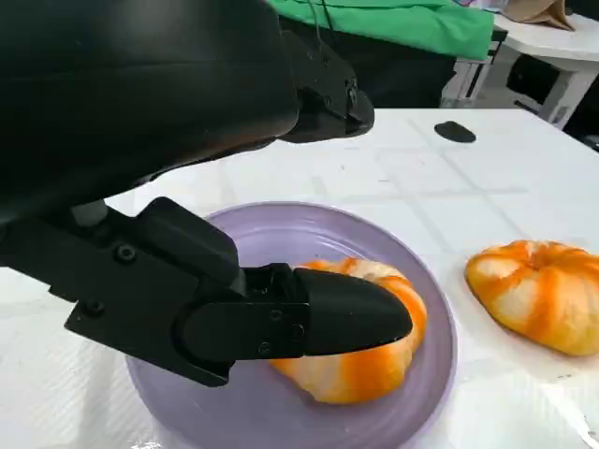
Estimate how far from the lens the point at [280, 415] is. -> The point at [280, 415] appears at a camera distance of 7.9 inches.
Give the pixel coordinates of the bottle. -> I don't see the bottle anywhere in the frame.
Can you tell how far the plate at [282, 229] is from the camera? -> Along the camera's viewing axis, the plate at [282, 229] is 12.0 inches out.
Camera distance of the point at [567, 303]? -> Measured from the camera, the point at [567, 303] is 9.5 inches away.
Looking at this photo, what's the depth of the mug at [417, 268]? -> I don't see any mug in this image.
